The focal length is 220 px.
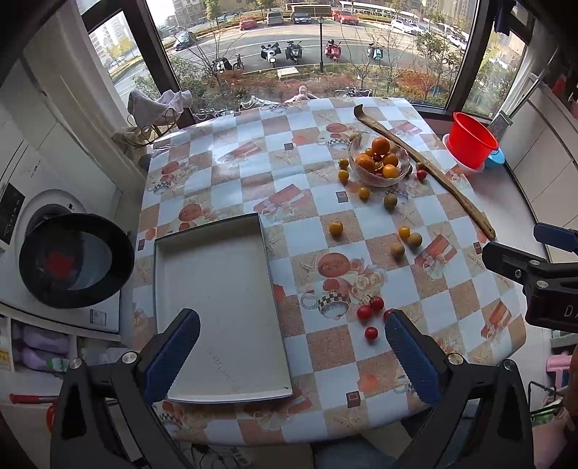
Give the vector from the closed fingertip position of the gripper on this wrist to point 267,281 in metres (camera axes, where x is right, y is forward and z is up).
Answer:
(-0.038, 0.223, -0.021)

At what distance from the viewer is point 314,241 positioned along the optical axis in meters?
0.377

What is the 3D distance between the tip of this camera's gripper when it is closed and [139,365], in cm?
9.1

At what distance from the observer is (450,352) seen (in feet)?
0.903

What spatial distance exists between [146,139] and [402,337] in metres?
1.051

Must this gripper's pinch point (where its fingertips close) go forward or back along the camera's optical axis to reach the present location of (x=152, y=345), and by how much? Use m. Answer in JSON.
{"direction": "back", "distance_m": 0.058}

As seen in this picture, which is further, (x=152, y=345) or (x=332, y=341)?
(x=332, y=341)

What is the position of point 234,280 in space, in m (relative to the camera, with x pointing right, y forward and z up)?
(-0.092, 0.356, -0.056)

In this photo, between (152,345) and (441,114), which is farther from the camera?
(441,114)

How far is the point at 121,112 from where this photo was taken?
667 mm

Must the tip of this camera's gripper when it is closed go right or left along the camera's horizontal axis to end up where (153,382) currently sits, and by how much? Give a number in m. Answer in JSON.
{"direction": "left", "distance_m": 0.051}

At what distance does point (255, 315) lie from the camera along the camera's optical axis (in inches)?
13.06

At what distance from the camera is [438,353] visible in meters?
0.066

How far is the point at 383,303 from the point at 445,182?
31.2 centimetres

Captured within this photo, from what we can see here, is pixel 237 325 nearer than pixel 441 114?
Yes

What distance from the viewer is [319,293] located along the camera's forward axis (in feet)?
1.123

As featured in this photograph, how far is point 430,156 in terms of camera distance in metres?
0.434

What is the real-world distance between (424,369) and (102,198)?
1.585 metres

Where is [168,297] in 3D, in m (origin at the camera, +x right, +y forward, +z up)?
(-0.223, 0.353, -0.093)

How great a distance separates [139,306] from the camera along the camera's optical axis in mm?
352

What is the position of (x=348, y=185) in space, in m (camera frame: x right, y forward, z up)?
(0.113, 0.417, 0.121)

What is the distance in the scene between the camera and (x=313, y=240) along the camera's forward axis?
0.378 m

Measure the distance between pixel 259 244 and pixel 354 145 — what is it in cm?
27.5

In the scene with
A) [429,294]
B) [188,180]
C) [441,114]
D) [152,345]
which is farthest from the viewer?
[441,114]

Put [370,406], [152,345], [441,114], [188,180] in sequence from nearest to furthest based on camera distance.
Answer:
[152,345]
[370,406]
[188,180]
[441,114]

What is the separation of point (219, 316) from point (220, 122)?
1.616 ft

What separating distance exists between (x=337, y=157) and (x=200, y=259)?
34.6 cm
